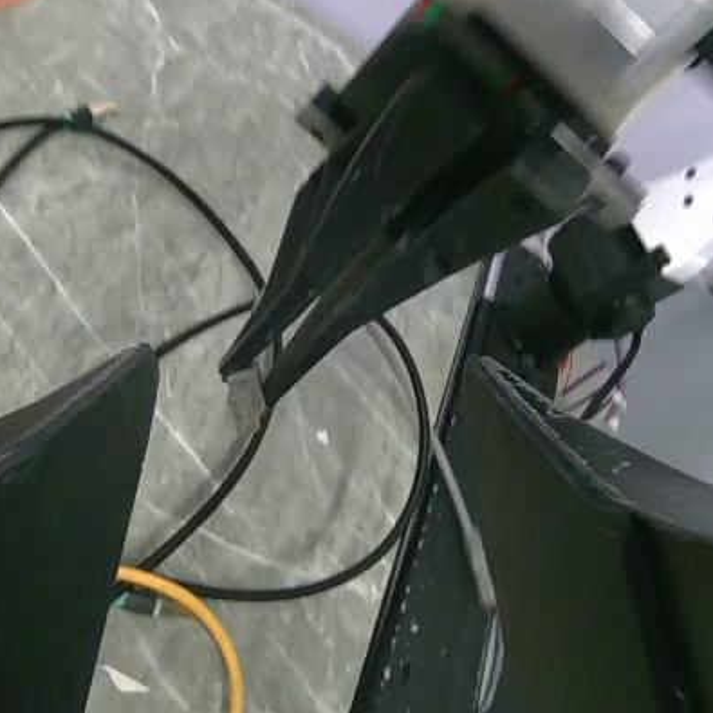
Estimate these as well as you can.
Relative to the jaws, the side-to-side position of the held plug seen at x=248, y=390 is 0.022 m left.
The along-axis distance from the fingertips to the held plug seen at x=248, y=390 works out to 0.037 m.
